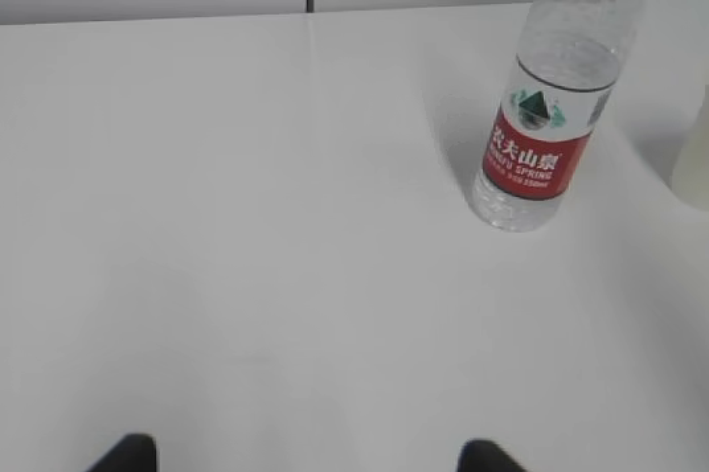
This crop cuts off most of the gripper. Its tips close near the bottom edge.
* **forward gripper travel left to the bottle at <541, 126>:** 30.8 cm
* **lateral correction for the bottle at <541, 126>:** right
